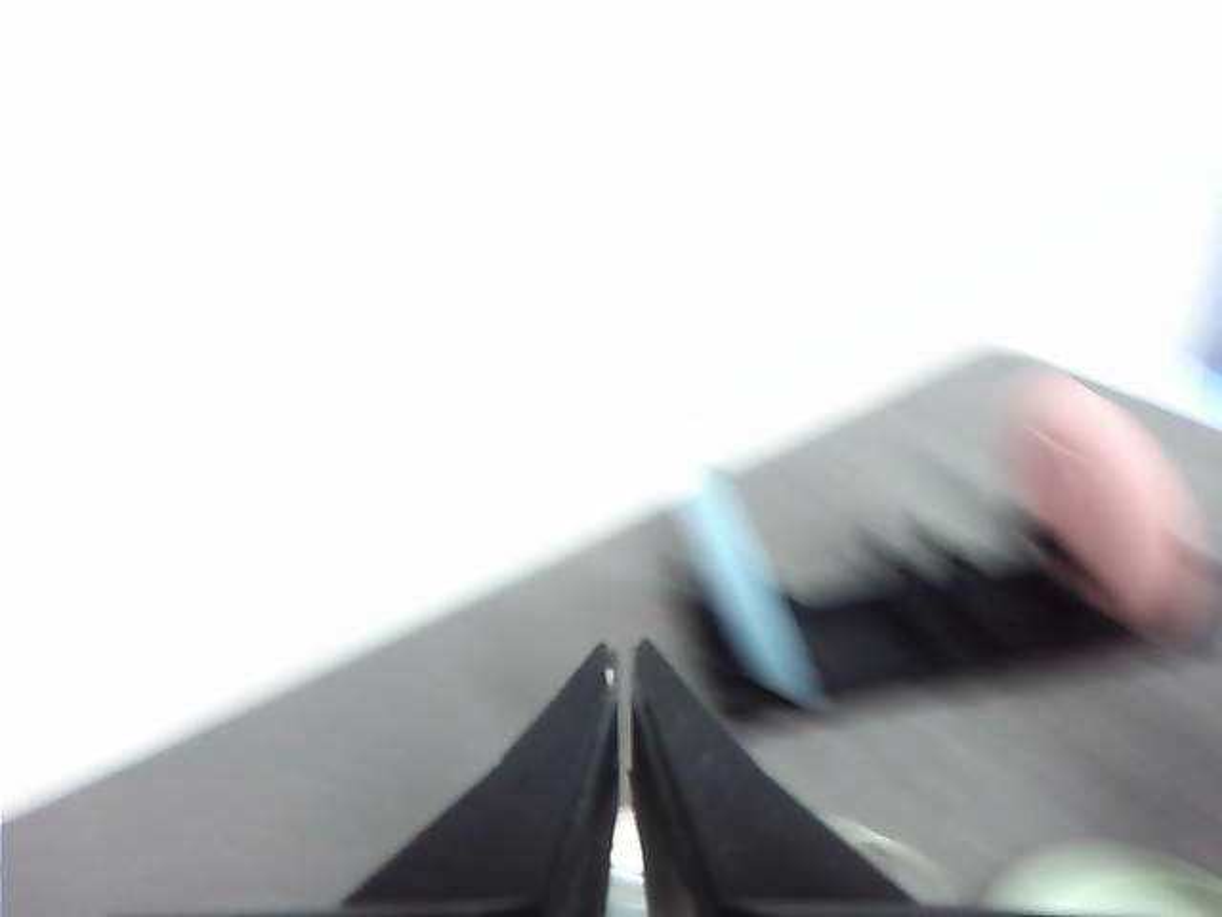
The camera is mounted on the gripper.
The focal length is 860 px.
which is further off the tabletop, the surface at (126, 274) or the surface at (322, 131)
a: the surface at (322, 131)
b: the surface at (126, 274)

a

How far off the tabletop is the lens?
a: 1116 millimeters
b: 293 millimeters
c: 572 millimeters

c

